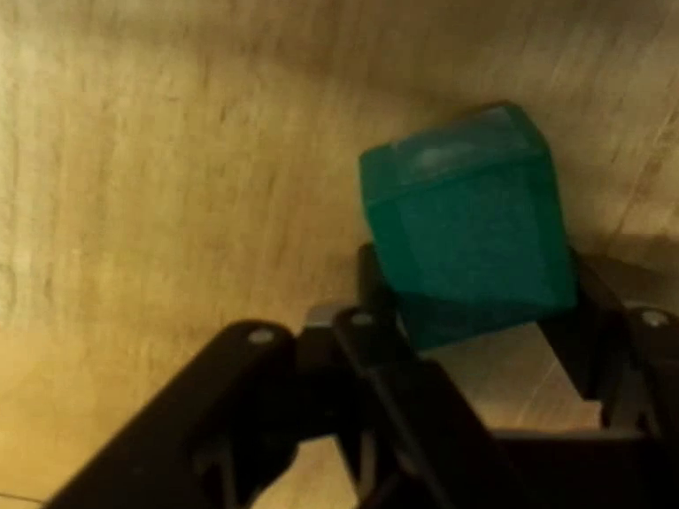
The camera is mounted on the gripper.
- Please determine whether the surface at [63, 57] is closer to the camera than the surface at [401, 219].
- No
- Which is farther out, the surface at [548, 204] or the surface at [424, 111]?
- The surface at [424, 111]
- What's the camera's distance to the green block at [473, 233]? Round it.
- Roughly 14 cm
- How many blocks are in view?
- There is one block in view.
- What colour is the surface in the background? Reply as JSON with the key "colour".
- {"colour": "tan"}
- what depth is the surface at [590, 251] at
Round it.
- Roughly 18 cm
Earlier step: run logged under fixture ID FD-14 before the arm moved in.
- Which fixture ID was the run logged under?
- The run was logged under fixture ID FD-14.
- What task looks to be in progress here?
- The gripper seems to be picking up or placing a block on a wooden surface.
